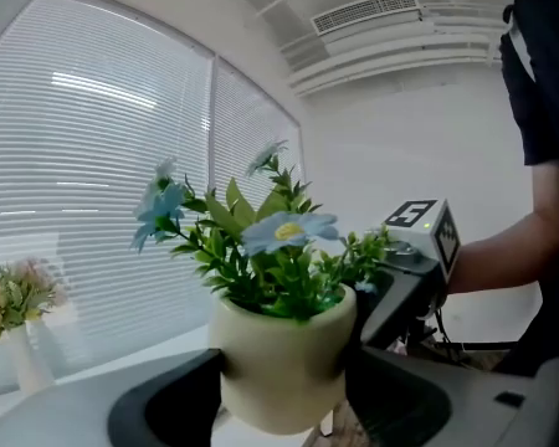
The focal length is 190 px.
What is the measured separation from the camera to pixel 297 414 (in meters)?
0.07

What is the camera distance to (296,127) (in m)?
1.77

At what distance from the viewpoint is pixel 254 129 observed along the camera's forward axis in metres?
1.23

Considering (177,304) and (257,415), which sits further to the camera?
(177,304)

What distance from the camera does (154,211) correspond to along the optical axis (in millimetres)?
83

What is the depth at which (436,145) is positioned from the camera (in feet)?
4.39

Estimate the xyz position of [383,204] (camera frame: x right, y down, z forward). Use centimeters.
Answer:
(89.1, -19.1, 150.3)

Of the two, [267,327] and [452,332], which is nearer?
[267,327]

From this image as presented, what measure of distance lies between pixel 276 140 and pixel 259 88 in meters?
0.43

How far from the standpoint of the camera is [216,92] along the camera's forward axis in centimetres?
99.0

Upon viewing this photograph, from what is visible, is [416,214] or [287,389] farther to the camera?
[416,214]

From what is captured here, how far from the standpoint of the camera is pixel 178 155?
0.77 metres

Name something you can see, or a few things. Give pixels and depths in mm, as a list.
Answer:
- cream pot (277, 338): 65 mm

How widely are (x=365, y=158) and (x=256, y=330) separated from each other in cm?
186.2

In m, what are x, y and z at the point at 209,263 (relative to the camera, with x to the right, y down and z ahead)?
(-0.034, 0.019, 0.085)

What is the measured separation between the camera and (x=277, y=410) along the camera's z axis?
6.4 cm

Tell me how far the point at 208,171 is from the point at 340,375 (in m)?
0.96
